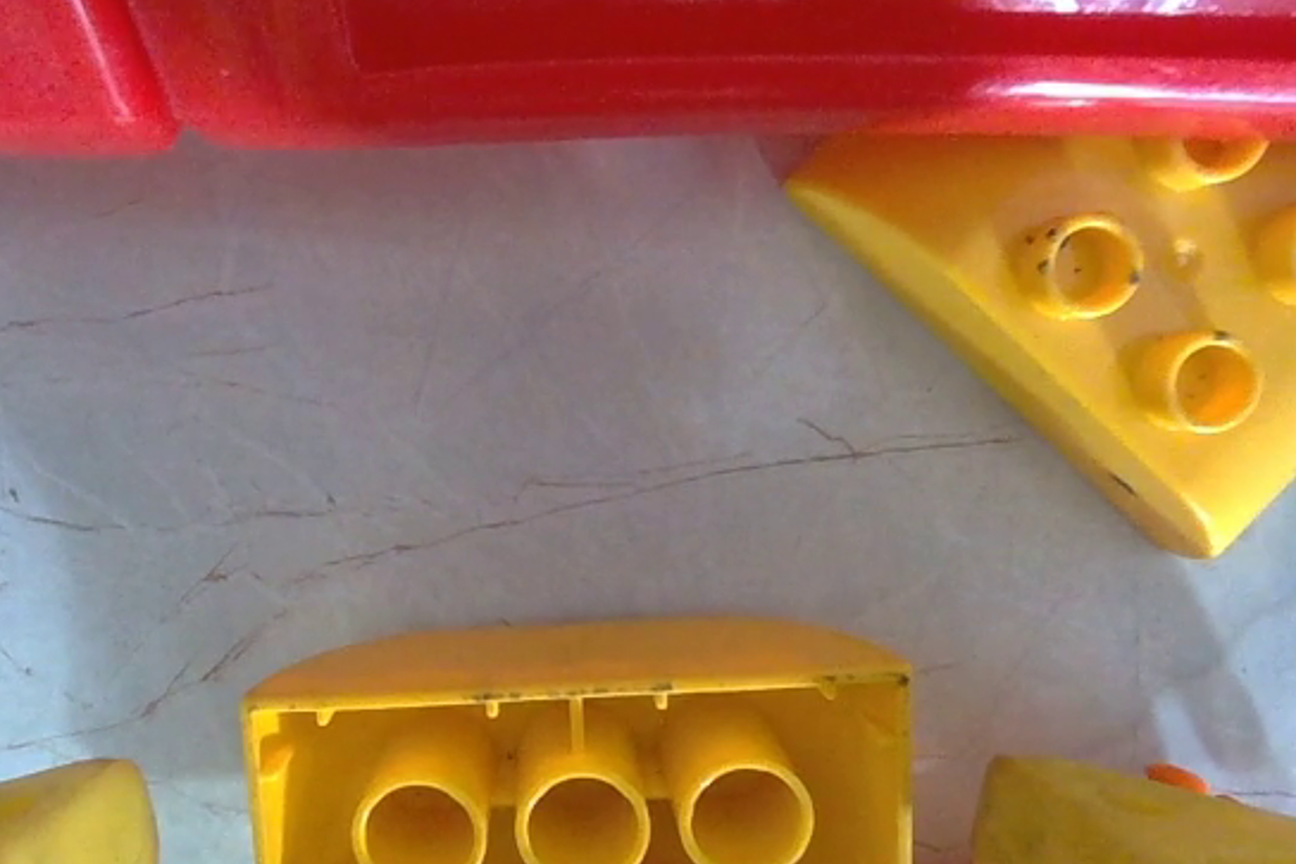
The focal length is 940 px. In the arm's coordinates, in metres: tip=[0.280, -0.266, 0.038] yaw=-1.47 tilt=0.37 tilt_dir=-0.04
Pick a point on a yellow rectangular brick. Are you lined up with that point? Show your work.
Yellow rectangular brick: pixel (580, 839)
Spot straight below the gripper: (561, 811)
Error right in the image ≈ 0.003 m
Error up in the image ≈ -0.003 m
Image right, in the arm's axes = (cos(yaw), sin(yaw)) = (cos(-1.47), sin(-1.47)) = (0.101, -0.995)
Image up, in the arm's axes = (-sin(yaw), cos(yaw)) = (0.995, 0.101)
Move = error right × image right + error up × image up = 0.003 × (0.101, -0.995) + (-0.003) × (0.995, 0.101) = (-0.003, -0.003) m
Goal = tip + move = (0.280, -0.266) + (-0.003, -0.003) = (0.277, -0.269) m
Distance to move = √((-0.003)² + (-0.003)²) = 0.004 m
Lined up (within 0.02 m)? 0.004 < 0.02, so yes
